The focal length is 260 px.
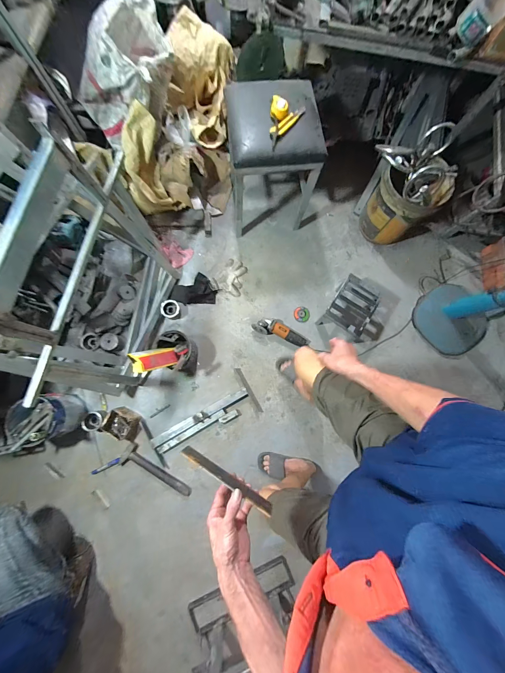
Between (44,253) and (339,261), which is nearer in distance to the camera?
(44,253)

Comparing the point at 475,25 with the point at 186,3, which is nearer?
the point at 475,25

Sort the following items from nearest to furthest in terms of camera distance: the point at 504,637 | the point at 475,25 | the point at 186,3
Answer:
the point at 504,637
the point at 475,25
the point at 186,3

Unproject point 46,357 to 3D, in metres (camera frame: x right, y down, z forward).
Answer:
(-0.564, 0.057, 0.713)

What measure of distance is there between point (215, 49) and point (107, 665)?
108.48 inches

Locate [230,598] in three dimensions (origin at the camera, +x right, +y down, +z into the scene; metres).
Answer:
(-0.035, 0.418, 0.416)

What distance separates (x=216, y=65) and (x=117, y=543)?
2271mm

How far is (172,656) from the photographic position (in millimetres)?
1131

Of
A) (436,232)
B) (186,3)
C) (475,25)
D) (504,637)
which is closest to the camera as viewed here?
(504,637)

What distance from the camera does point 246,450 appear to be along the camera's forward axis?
1.267 m

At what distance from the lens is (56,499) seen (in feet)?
3.992

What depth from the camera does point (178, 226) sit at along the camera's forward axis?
1.473 metres

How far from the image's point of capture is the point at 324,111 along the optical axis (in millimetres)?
1396

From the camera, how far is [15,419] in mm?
1065

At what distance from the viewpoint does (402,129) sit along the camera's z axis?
136.6cm

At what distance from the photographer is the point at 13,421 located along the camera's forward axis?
1.056m

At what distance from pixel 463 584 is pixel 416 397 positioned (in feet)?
1.143

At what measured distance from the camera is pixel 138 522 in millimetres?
1216

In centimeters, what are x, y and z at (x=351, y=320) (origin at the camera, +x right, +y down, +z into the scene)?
(46.8, -7.8, 123.8)

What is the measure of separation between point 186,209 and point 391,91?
1238 millimetres

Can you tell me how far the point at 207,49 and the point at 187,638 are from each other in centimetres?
263.1

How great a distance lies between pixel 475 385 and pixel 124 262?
1914 mm

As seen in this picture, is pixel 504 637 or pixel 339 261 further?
pixel 339 261
